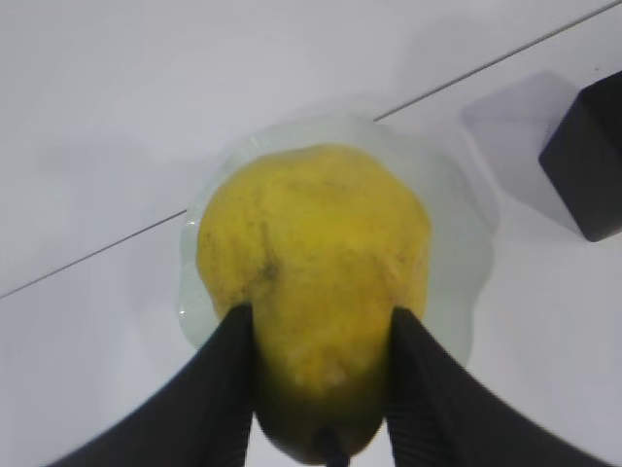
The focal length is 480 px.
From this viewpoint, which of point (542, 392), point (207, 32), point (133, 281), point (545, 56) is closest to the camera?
point (542, 392)

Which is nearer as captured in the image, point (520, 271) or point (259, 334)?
point (259, 334)

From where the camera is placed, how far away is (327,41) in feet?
1.39

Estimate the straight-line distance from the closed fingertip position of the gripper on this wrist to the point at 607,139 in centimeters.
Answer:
21.7

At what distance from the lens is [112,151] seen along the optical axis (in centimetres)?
44.5

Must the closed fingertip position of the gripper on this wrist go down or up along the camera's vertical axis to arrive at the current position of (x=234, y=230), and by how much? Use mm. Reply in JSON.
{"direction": "up", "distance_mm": 29}

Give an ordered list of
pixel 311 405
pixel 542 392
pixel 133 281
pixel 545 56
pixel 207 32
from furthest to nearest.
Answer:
pixel 207 32, pixel 133 281, pixel 545 56, pixel 542 392, pixel 311 405

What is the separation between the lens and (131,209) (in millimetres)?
426

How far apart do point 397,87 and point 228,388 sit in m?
0.35

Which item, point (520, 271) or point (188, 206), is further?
point (188, 206)

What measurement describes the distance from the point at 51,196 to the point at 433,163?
0.35m

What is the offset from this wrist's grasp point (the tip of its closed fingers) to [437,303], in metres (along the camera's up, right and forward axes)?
(-0.031, 0.091, 0.233)

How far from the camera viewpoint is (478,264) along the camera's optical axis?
0.35 metres

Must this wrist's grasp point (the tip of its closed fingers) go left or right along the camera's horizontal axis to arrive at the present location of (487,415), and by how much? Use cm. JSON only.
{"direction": "right", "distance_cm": 2.5}

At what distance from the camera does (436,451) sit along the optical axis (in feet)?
0.25

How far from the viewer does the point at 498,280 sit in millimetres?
348

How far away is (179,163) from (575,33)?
342mm

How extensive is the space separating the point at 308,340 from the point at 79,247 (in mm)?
388

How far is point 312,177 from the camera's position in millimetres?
129

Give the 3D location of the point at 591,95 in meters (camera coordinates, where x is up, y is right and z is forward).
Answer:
(0.066, 0.151, 0.260)

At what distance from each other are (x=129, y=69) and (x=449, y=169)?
314mm

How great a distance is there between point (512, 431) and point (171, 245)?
37.1cm

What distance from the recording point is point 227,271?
0.12m

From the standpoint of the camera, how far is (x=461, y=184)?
1.195ft

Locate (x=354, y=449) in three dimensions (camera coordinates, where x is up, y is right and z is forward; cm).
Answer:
(-4.9, 0.9, 10.3)

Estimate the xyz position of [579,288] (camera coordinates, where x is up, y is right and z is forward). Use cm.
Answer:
(-4.9, 18.7, 33.6)

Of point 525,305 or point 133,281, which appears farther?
point 133,281
